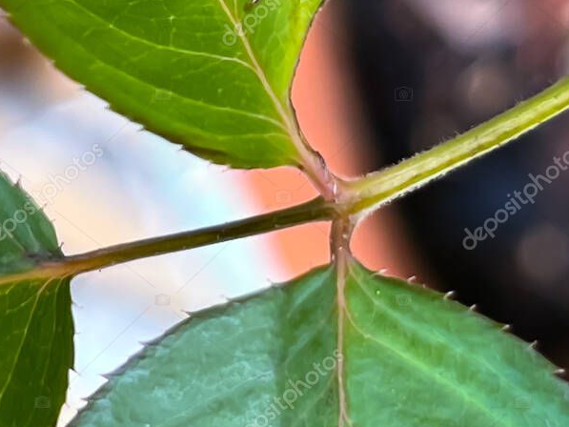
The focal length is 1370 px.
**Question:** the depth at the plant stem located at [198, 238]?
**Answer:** 9.6 cm

